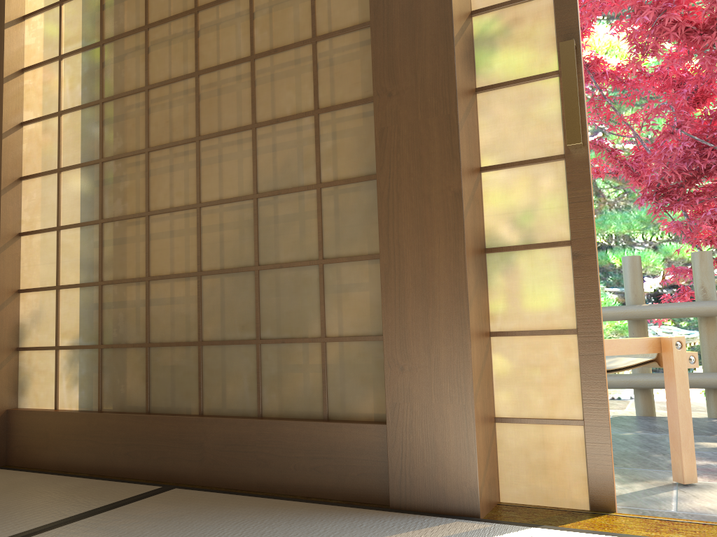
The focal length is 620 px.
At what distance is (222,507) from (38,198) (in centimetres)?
166

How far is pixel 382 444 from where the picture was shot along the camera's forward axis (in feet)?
5.93

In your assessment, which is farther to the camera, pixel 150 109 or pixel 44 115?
pixel 44 115

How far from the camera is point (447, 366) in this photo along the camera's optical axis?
1.69m

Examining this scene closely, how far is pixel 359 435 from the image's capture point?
1844 mm

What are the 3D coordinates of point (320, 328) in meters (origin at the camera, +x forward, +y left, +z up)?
(1.99, 0.12, -0.19)

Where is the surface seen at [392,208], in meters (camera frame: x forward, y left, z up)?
(1.80, -0.10, 0.18)

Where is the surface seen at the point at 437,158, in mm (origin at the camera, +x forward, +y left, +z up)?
(1746, -221, 310)

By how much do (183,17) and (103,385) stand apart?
1.46 metres

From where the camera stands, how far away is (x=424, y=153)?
177 centimetres

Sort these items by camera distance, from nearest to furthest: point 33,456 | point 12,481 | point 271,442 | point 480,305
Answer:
point 480,305 < point 271,442 < point 12,481 < point 33,456

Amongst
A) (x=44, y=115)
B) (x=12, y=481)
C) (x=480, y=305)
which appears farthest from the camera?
(x=44, y=115)

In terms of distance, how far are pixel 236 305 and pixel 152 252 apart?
45 cm

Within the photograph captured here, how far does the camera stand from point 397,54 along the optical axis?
183cm

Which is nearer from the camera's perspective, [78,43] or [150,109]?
[150,109]

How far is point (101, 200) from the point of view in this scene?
2497 millimetres

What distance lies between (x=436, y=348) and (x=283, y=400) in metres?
0.60

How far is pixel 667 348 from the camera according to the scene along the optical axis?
7.61ft

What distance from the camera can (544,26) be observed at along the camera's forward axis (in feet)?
6.03

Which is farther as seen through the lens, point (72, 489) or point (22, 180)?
point (22, 180)

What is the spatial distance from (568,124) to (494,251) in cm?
41

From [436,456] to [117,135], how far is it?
1.77 meters

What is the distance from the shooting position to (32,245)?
2.68 m
